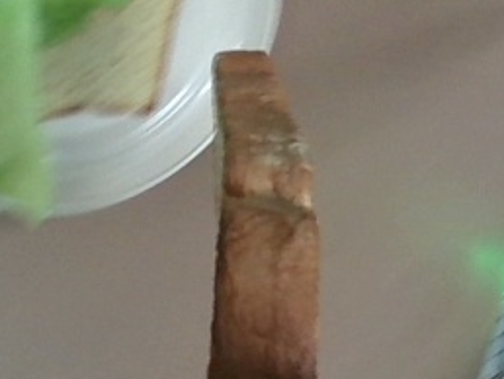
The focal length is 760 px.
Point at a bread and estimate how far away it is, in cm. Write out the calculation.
Pixel: (262, 335)
Endpoints: (216, 278), (318, 281)
Size in pixels = √((318 - 216)² + (281 - 278)²) = 102 px
Actual size ≈ 1.6 cm
Depth = focal length × actual size / size in pixels = 760 × 1.6 / 102 = 11.9 cm
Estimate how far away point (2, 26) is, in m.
0.267
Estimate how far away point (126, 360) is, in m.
0.514
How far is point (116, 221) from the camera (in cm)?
44.6
